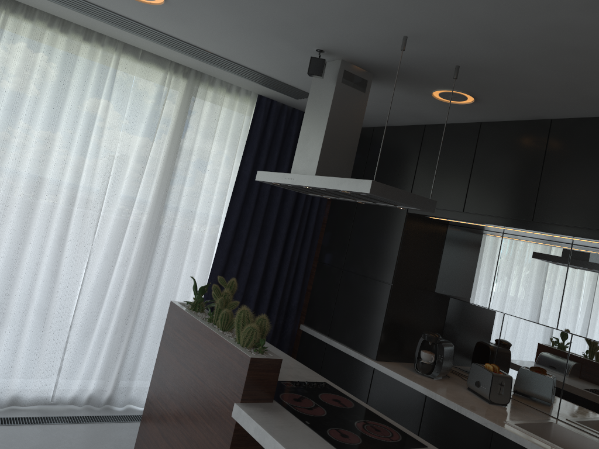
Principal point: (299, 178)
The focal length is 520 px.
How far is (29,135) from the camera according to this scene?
3.35 meters

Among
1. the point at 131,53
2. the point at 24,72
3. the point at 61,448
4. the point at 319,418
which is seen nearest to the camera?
the point at 319,418

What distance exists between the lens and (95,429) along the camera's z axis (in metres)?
3.37

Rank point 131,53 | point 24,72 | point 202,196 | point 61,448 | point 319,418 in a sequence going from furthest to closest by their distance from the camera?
point 202,196
point 131,53
point 24,72
point 61,448
point 319,418

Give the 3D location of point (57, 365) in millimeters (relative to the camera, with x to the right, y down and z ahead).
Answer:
(-1651, 1275, 3527)

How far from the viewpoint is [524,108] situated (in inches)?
119

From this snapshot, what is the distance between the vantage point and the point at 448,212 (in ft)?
11.6

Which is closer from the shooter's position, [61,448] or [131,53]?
[61,448]

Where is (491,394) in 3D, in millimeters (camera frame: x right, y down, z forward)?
(1222, 1373, 3285)

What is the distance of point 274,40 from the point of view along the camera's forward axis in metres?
2.84

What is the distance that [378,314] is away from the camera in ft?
12.6

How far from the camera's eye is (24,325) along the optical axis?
11.1ft

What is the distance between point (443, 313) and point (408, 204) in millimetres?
2053

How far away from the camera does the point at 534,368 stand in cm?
349

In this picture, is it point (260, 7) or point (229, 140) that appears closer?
point (260, 7)

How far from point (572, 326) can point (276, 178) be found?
6.67 feet

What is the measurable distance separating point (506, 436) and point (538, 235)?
120 cm

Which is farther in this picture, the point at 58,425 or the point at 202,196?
the point at 202,196

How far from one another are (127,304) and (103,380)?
0.55m

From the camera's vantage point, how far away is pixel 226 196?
411cm

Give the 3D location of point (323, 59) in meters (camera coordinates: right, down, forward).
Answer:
(0.13, -0.65, 2.81)

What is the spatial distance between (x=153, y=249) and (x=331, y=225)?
1533 millimetres

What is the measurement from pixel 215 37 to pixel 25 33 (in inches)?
52.3
